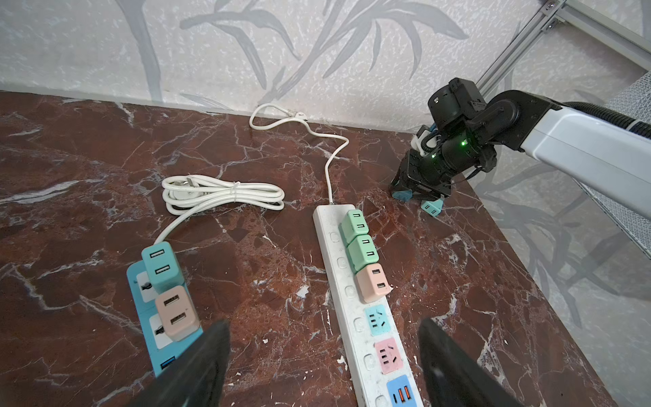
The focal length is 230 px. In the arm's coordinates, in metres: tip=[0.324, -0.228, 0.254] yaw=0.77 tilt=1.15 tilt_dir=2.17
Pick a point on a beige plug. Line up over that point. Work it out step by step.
Beige plug: pixel (177, 312)
Spot straight below the gripper: (251, 372)
Error right in the picture ≈ -0.086 m
Error up in the picture ≈ 0.040 m
Picture right, in the arm's axes = (cos(yaw), sin(yaw)) = (cos(0.77), sin(0.77)) = (0.718, 0.696)
Picture up, in the arm's axes = (-sin(yaw), cos(yaw)) = (-0.696, 0.718)
Move = error right × picture right + error up × picture up = -0.086 × (0.718, 0.696) + 0.040 × (-0.696, 0.718) = (-0.090, -0.031) m
Goal = tip + move = (0.324, -0.228) + (-0.090, -0.031) = (0.234, -0.259) m
Length of the move = √((-0.090)² + (-0.031)²) = 0.095 m
Lined up before moving (within 0.02 m)? 0.095 ≥ 0.02, so no
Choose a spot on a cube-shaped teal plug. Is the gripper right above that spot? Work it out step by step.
Cube-shaped teal plug: pixel (159, 257)
Spot straight below the gripper: (251, 372)
Error right in the picture ≈ -0.119 m
Error up in the picture ≈ 0.087 m
Picture right, in the arm's axes = (cos(yaw), sin(yaw)) = (cos(0.77), sin(0.77)) = (0.718, 0.696)
Picture up, in the arm's axes = (-sin(yaw), cos(yaw)) = (-0.696, 0.718)
Move = error right × picture right + error up × picture up = -0.119 × (0.718, 0.696) + 0.087 × (-0.696, 0.718) = (-0.146, -0.020) m
Goal = tip + move = (0.324, -0.228) + (-0.146, -0.020) = (0.178, -0.248) m
Length of the move = √((-0.146)² + (-0.020)²) = 0.147 m
Lined up (within 0.02 m)? 0.147 ≥ 0.02, so no
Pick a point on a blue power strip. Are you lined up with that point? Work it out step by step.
Blue power strip: pixel (163, 355)
Spot straight below the gripper: (251, 372)
Error right in the picture ≈ -0.094 m
Error up in the picture ≈ 0.011 m
Picture right, in the arm's axes = (cos(yaw), sin(yaw)) = (cos(0.77), sin(0.77)) = (0.718, 0.696)
Picture up, in the arm's axes = (-sin(yaw), cos(yaw)) = (-0.696, 0.718)
Move = error right × picture right + error up × picture up = -0.094 × (0.718, 0.696) + 0.011 × (-0.696, 0.718) = (-0.075, -0.058) m
Goal = tip + move = (0.324, -0.228) + (-0.075, -0.058) = (0.249, -0.286) m
Length of the move = √((-0.075)² + (-0.058)²) = 0.095 m
Lined up (within 0.02 m)? 0.095 ≥ 0.02, so no
